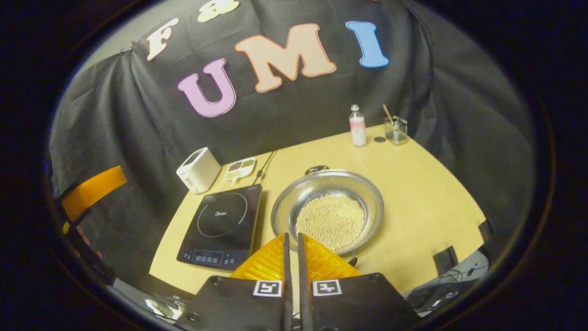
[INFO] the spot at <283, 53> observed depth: 517 millimetres
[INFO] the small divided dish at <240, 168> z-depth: 783 millimetres
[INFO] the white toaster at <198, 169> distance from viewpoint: 677 millimetres
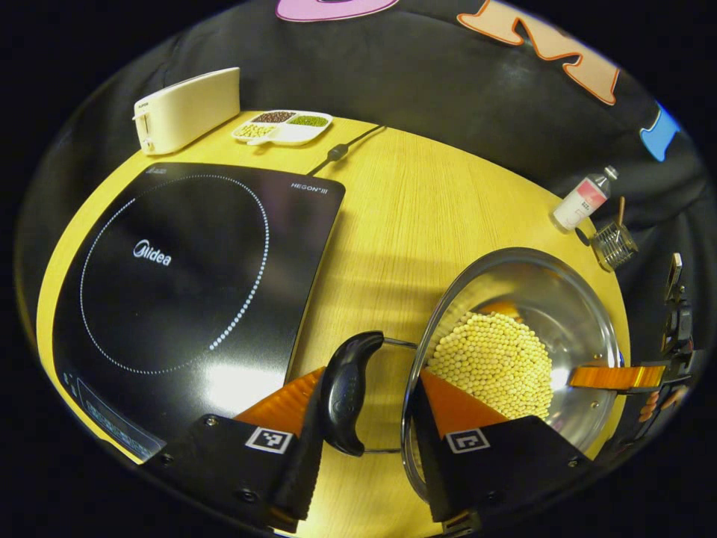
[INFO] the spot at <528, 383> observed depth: 162 millimetres
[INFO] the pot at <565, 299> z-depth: 174 millimetres
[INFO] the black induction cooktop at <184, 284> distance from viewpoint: 132 millimetres
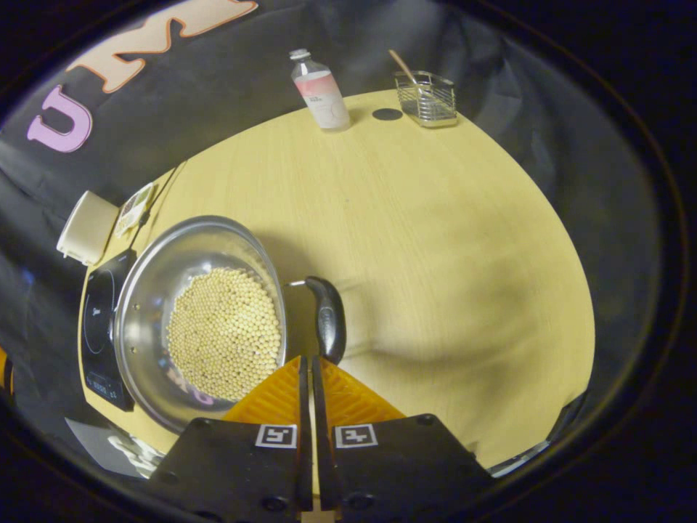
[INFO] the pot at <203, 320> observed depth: 238 millimetres
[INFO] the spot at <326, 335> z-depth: 145 millimetres
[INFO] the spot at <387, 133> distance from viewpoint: 320 millimetres
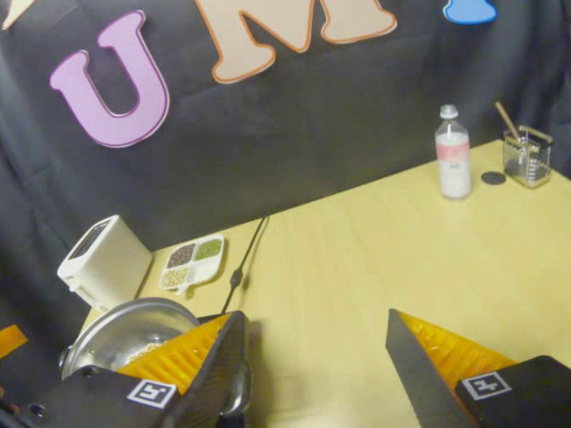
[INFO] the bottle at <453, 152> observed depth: 411 millimetres
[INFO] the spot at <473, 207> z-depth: 436 millimetres
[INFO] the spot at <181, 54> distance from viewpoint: 422 millimetres
